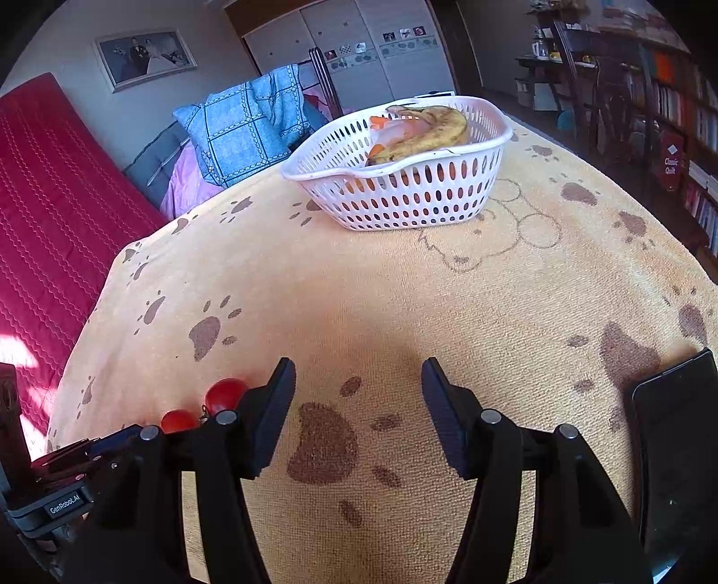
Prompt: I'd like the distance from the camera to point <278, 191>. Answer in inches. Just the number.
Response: 14.1

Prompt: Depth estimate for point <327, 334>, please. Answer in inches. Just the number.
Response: 6.6

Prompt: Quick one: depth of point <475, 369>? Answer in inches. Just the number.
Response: 4.8

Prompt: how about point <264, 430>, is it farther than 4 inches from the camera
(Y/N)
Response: N

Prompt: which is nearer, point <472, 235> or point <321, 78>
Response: point <472, 235>

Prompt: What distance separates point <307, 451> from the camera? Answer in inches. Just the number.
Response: 4.8

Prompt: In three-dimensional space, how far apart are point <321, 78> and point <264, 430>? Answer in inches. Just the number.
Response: 33.1

